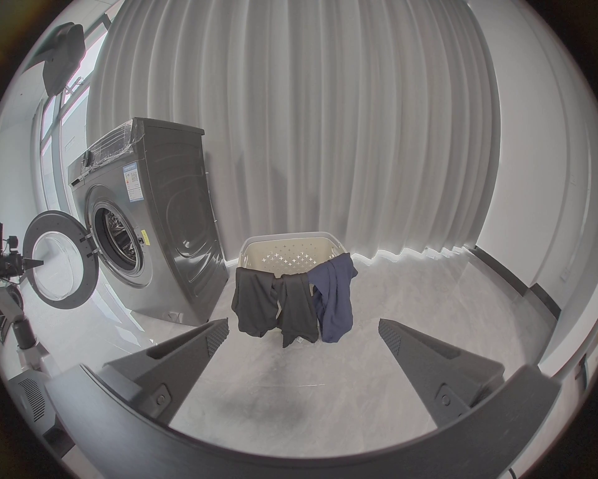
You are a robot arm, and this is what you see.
Need the farther of the point at [437, 223] and the point at [204, 144] from the camera.
[A] the point at [204, 144] [B] the point at [437, 223]
[B] the point at [437, 223]
So how far away from us is the point at [413, 290] in this picture?
[A] 49.0cm [B] 83.2cm [C] 28.9cm
[B] 83.2cm
How far back from the lens is the point at [346, 233]?
[A] 102.7cm [B] 155.6cm
[A] 102.7cm
For this image, determine the depth of the point at [246, 99].
[A] 112.4cm [B] 64.0cm [C] 197.2cm
[B] 64.0cm
Is the point at [327, 274] more remote from the camera than the point at [393, 316]?
[A] No [B] Yes
[A] No
